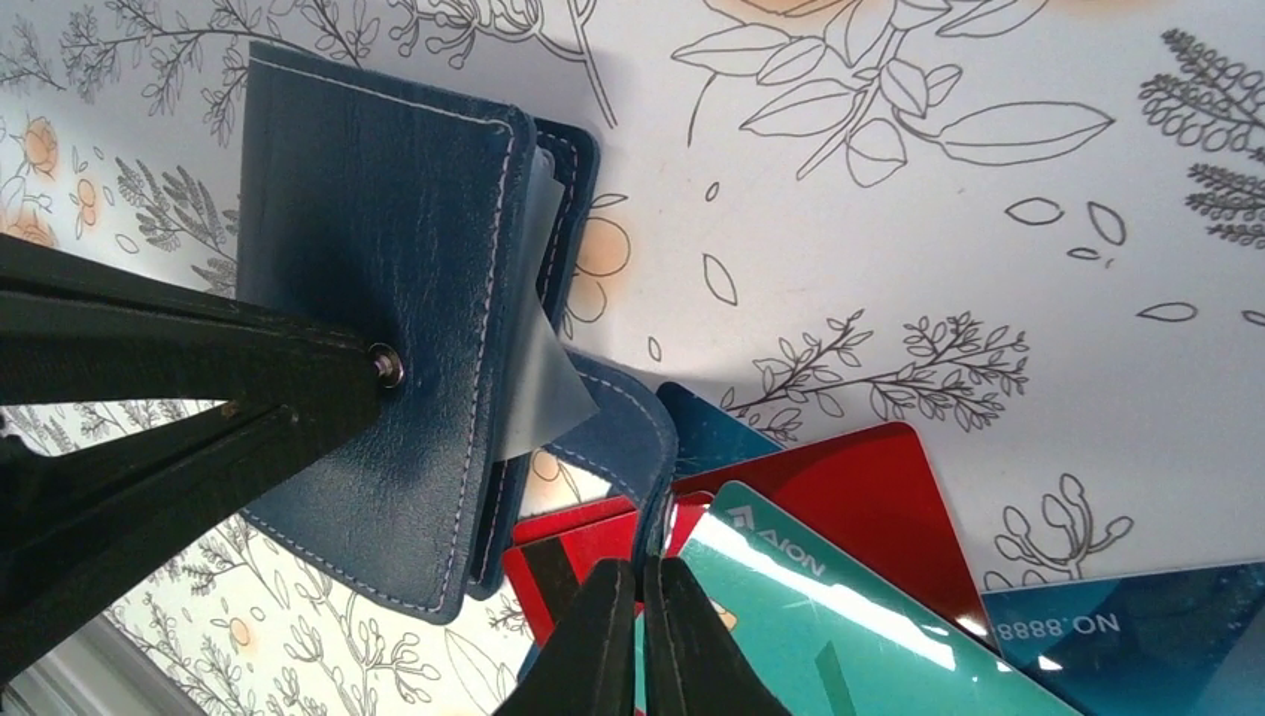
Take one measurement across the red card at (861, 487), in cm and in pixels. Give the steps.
Actual size ~ 2.2 cm
Endpoints: (835, 543), (892, 423)
Apparent size = sqrt((892 - 835)**2 + (543 - 423)**2) = 133 px
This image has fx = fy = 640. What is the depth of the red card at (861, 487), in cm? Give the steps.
Distance = focal length * actual size / apparent size = 640 * 2.2 / 133 = 10.6 cm
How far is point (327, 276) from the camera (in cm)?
12.5
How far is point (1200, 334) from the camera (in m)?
0.083
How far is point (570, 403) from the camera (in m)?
0.121
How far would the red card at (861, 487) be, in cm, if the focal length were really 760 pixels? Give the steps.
Distance = focal length * actual size / apparent size = 760 * 2.2 / 133 = 12.6 cm
